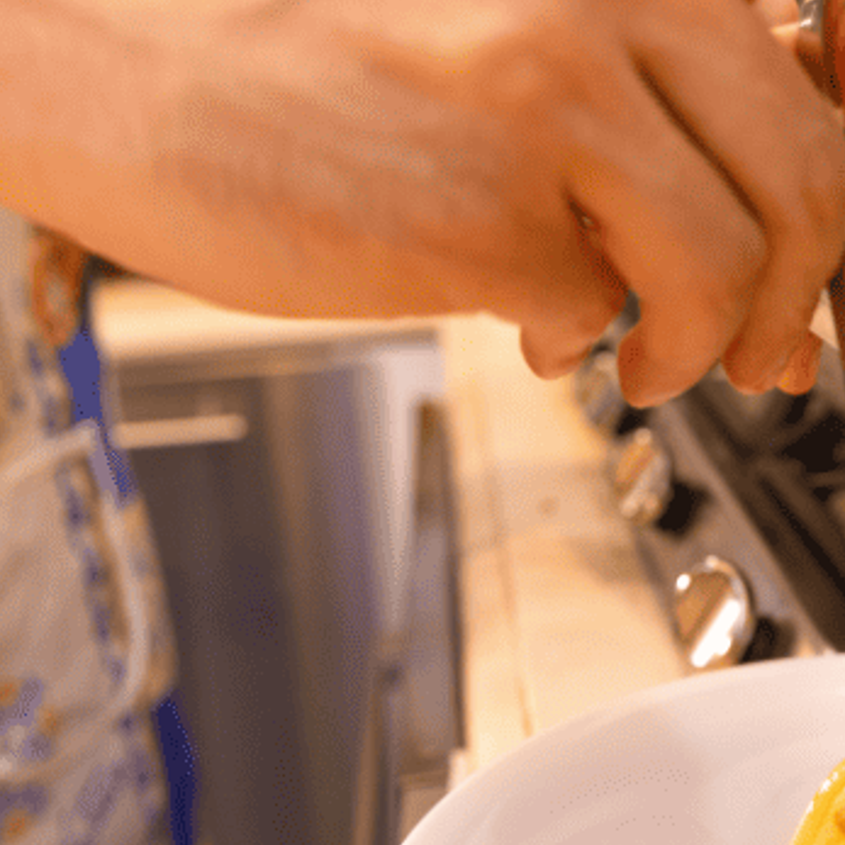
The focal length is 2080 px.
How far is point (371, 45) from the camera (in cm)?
39.7
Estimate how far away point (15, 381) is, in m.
0.812
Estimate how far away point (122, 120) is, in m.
0.404
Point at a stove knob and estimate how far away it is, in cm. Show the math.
Location: (714, 614)
Opposite edges: (707, 556), (719, 666)
Size in pixels = sqrt((719 - 707)^2 + (666 - 556)^2) = 111 px
Physical size ≈ 3.5 cm
Depth = focal length * physical size / size in pixels = 2080 * 3.5 / 111 = 65.6 cm
